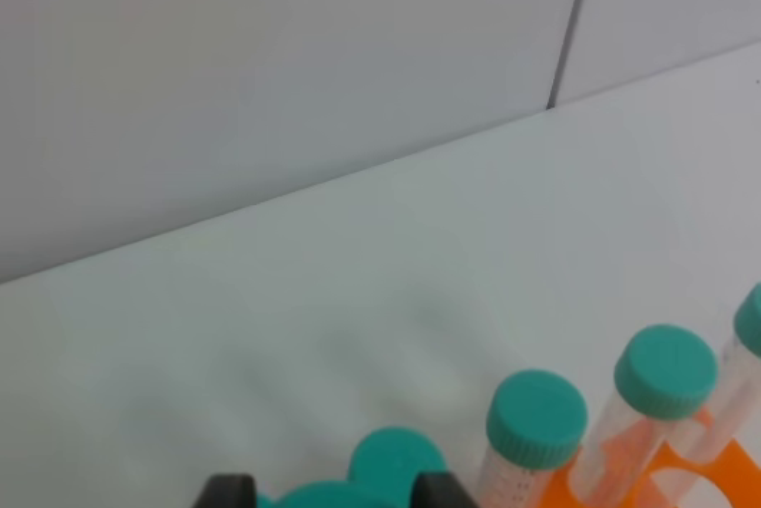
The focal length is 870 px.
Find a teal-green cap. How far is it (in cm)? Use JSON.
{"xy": [536, 416], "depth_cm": 21.8}
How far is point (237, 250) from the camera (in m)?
0.430
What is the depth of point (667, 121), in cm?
51.3
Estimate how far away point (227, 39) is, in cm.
39.0
